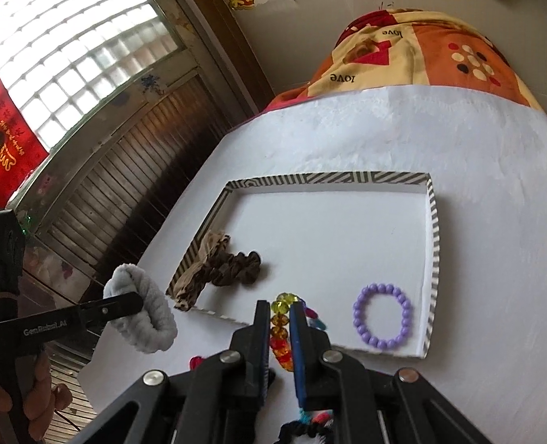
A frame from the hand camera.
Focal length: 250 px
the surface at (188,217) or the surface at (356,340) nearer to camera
Looks like the surface at (356,340).
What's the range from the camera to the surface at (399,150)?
Roughly 353 millimetres.
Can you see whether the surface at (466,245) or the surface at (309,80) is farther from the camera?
I'd go with the surface at (309,80).
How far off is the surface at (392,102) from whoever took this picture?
That's 370 millimetres.
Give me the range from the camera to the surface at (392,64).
The depth is 393 millimetres.
